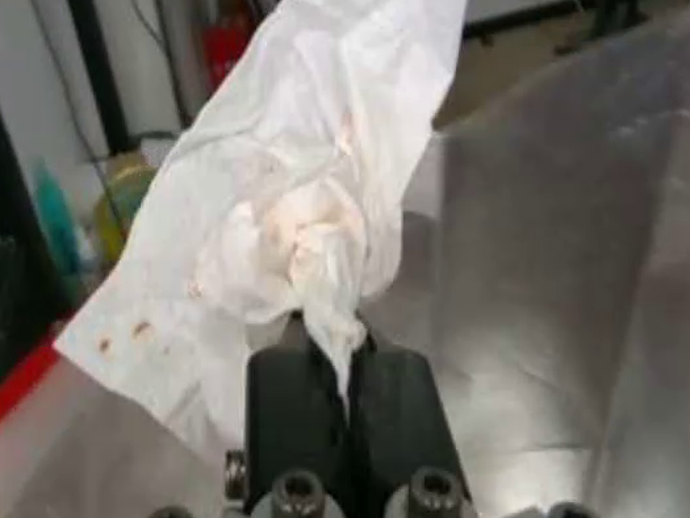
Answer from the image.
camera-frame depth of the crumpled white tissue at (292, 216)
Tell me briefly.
Depth: 0.130 m.

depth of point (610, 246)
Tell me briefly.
Depth: 0.296 m.

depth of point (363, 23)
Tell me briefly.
Depth: 0.145 m.

